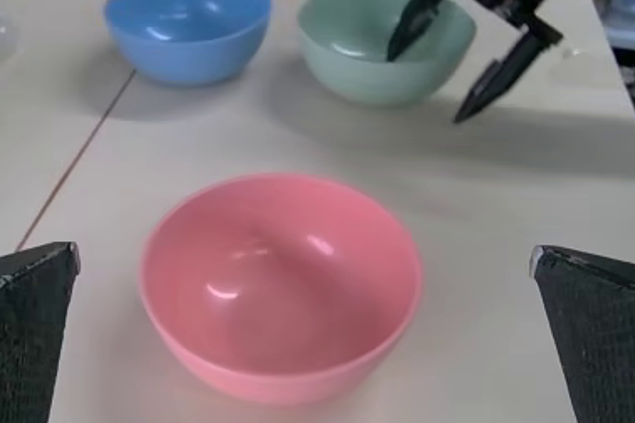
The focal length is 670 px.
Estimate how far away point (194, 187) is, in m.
0.41
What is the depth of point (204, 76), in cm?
46.2
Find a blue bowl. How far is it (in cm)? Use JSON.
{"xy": [209, 12], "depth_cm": 51.9}
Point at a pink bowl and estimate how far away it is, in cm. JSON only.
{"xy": [283, 281], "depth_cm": 33.9}
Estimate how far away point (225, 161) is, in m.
0.43
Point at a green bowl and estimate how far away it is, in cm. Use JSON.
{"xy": [346, 26], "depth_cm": 50.3}
